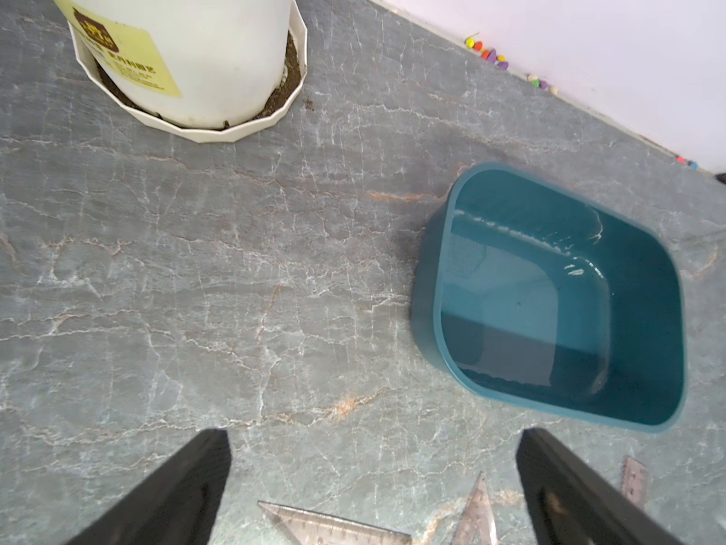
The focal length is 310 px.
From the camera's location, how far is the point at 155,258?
8.79 inches

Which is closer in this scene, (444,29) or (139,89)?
(139,89)

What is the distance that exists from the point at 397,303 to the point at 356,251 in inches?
2.17

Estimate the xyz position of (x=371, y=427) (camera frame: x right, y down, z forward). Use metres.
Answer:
(0.007, 0.114, 0.245)

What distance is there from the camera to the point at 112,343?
0.683 ft

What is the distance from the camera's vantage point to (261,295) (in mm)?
239

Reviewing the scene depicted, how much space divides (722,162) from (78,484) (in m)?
0.797

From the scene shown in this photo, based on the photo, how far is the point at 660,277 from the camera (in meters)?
0.287

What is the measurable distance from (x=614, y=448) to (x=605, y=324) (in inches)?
4.48

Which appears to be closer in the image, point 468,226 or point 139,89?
point 139,89

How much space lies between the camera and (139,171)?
23.0 cm

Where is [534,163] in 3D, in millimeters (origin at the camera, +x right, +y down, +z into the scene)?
(191, -113, 342)

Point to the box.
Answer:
[424, 308]

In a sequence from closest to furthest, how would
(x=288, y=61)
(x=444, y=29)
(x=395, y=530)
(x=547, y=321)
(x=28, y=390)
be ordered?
(x=28, y=390), (x=395, y=530), (x=288, y=61), (x=547, y=321), (x=444, y=29)

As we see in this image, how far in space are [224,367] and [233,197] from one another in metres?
0.121

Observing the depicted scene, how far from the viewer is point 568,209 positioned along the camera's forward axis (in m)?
0.274

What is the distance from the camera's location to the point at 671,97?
1.237 ft

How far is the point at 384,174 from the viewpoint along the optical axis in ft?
0.936
